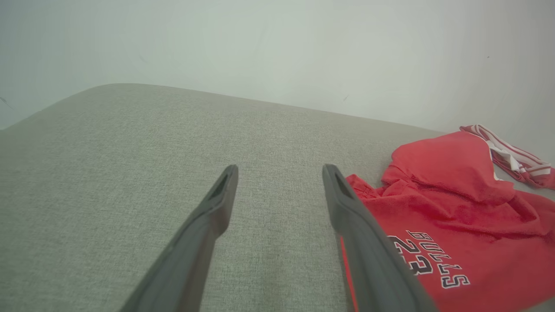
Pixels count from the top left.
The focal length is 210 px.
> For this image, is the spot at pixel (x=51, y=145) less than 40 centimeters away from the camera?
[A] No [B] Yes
B
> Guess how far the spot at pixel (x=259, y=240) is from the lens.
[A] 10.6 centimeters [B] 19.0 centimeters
B
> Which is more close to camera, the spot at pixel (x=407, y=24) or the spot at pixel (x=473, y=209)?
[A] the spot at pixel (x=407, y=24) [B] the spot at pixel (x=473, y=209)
B
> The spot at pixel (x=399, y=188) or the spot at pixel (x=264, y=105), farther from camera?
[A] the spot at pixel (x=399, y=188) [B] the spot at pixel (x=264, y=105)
B
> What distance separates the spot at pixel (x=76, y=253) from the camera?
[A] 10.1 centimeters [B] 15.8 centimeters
B
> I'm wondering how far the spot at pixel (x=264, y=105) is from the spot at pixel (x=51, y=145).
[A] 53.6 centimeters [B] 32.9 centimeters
B
